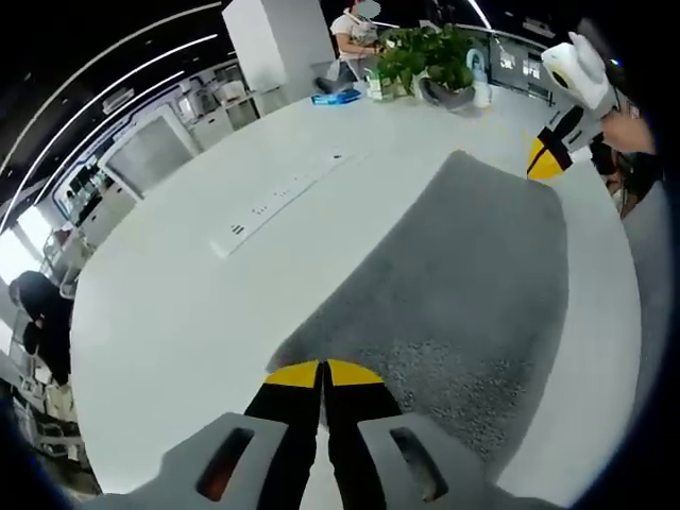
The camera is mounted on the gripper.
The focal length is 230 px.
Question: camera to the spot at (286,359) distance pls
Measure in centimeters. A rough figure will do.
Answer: 16 cm

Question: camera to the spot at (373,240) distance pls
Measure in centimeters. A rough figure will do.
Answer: 22 cm

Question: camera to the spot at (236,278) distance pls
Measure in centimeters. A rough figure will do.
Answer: 23 cm

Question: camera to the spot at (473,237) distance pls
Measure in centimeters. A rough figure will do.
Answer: 19 cm

